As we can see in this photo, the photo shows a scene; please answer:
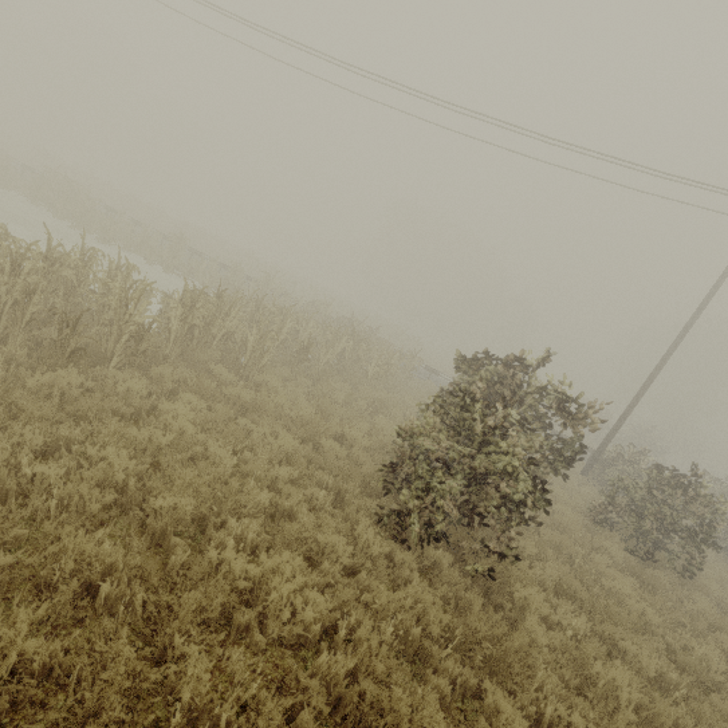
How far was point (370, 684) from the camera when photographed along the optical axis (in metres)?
3.85

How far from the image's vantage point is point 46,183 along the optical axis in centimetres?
2247

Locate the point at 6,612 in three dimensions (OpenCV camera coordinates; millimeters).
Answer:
(-2829, 1961, 3216)

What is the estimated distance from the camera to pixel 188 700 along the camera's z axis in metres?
2.86

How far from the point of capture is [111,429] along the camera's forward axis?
16.8 ft

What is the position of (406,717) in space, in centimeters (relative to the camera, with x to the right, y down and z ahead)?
(35, 290, 348)

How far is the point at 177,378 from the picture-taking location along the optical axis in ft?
26.2

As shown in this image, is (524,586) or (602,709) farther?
(524,586)

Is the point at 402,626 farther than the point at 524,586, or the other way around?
the point at 524,586

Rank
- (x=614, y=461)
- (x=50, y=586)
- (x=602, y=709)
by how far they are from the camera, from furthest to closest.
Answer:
(x=614, y=461) > (x=602, y=709) > (x=50, y=586)

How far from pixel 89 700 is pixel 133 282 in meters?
7.61

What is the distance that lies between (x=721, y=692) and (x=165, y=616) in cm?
902

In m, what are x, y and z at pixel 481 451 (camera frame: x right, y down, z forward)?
(1.76, 1.32, 6.52)

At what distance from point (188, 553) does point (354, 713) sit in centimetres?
216

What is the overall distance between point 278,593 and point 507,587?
392 cm

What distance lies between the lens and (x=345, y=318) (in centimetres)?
2284

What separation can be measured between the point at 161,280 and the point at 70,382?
17.2 metres

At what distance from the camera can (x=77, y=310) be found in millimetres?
8184

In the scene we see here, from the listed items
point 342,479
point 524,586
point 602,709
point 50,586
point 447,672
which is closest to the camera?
point 50,586

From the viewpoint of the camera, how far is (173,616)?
3444 mm

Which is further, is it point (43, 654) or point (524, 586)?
point (524, 586)
